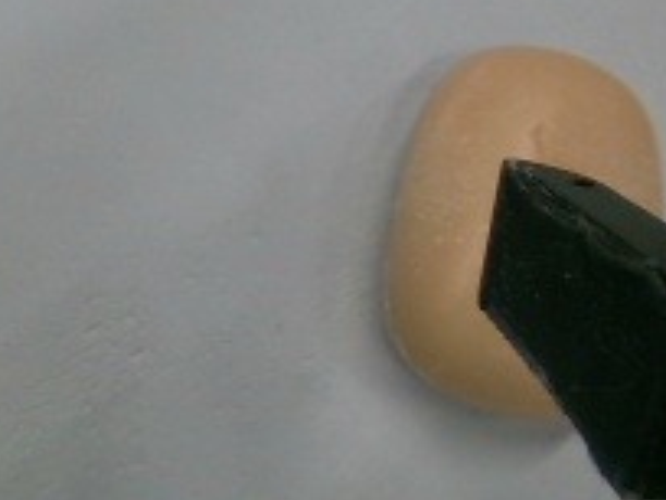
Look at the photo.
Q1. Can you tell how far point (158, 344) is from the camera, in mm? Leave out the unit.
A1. 161

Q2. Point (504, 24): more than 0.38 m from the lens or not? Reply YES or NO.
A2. NO

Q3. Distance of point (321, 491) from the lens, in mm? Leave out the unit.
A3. 156

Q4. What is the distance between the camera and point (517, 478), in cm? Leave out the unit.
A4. 17

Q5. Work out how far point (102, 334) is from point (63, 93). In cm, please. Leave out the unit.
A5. 7

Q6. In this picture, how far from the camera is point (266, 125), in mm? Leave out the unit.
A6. 188

